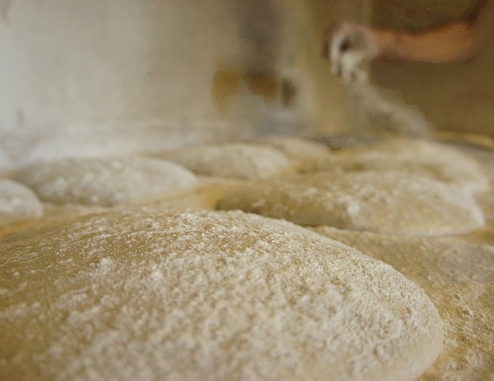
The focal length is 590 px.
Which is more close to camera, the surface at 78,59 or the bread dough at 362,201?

the bread dough at 362,201

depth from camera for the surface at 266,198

approx. 57.0 cm

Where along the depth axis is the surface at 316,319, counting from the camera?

approx. 40.6 cm

